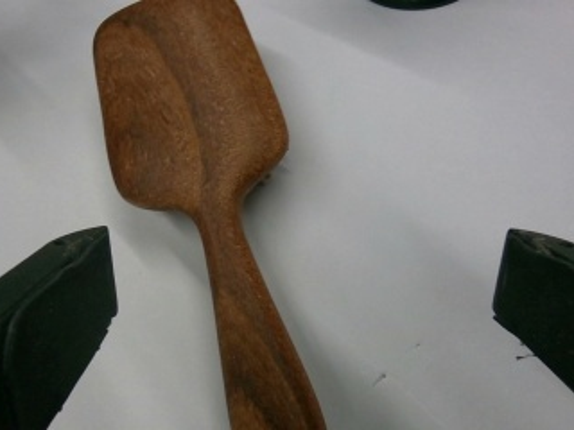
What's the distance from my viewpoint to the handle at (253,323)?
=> 5.4 inches
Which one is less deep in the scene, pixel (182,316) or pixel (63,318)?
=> Pixel (63,318)
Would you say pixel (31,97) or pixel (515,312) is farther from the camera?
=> Pixel (31,97)
